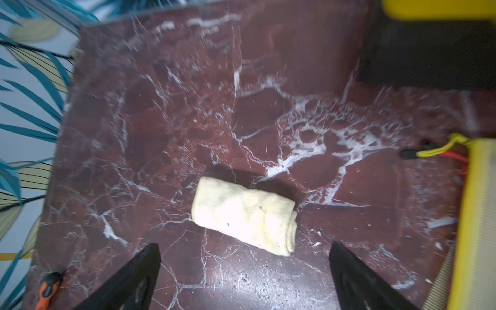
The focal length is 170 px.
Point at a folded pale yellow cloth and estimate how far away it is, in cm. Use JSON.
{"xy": [244, 214], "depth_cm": 22.7}
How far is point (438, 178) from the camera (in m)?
0.217
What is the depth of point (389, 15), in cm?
13.7
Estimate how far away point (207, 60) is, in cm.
34.4
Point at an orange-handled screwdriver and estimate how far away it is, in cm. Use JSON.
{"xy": [46, 288], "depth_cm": 35.5}
